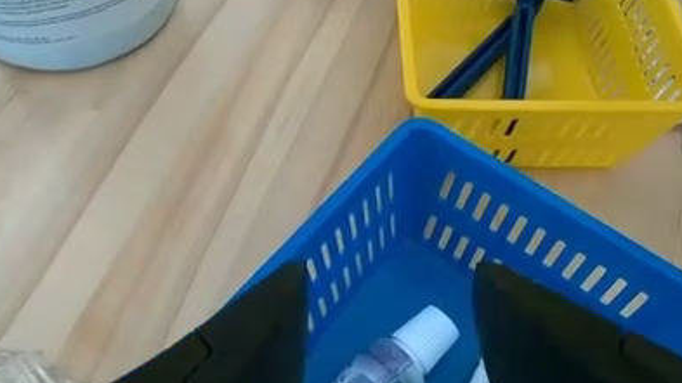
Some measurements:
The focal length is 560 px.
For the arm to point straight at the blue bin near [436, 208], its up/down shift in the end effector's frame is 21 millimetres down.
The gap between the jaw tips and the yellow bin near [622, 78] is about 197 millimetres.
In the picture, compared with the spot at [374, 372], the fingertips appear higher.
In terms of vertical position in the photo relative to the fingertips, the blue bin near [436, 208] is further up.
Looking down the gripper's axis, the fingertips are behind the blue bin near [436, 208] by 97 millimetres.
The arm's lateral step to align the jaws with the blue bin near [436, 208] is 24 millimetres right.
